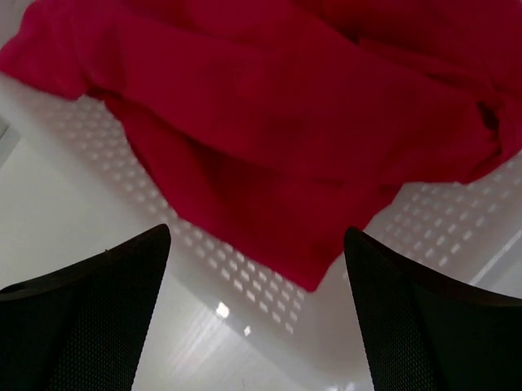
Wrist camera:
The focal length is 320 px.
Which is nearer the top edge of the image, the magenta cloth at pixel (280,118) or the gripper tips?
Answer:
the magenta cloth at pixel (280,118)
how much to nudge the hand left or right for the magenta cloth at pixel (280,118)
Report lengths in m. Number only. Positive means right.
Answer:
0.013
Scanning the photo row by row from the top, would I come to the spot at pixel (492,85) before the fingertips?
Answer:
yes
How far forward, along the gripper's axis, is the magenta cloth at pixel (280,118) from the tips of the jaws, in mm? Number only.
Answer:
97
